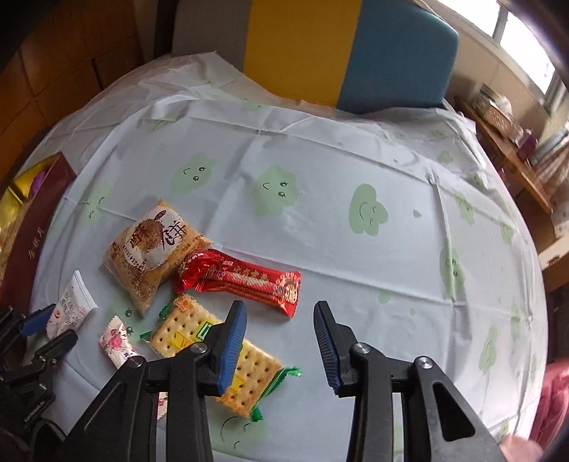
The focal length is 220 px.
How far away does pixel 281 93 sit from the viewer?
2.178 feet

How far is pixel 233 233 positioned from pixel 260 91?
673 millimetres

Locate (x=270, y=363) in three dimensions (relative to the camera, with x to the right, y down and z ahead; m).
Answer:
(-0.006, 0.076, 0.129)

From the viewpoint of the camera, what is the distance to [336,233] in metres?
0.200

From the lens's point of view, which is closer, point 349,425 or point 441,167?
point 349,425

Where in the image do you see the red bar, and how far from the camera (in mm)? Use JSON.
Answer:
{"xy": [245, 280], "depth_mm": 157}

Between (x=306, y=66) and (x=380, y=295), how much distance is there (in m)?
0.779

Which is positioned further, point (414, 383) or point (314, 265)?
point (314, 265)

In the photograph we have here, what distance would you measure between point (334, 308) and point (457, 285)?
0.512ft

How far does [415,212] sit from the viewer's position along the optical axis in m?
0.220

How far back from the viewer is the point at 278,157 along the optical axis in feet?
0.774

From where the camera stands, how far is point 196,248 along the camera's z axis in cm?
16.5

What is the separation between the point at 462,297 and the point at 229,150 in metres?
0.320

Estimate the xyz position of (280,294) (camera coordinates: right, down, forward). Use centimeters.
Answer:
(0.1, 3.3, 15.7)

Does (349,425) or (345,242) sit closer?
(349,425)

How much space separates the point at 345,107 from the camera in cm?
64.8

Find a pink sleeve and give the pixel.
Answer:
(554, 397)

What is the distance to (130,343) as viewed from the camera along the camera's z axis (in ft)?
0.433

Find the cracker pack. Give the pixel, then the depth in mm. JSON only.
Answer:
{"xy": [189, 327], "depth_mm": 136}

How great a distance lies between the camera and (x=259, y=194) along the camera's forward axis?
21.1 cm
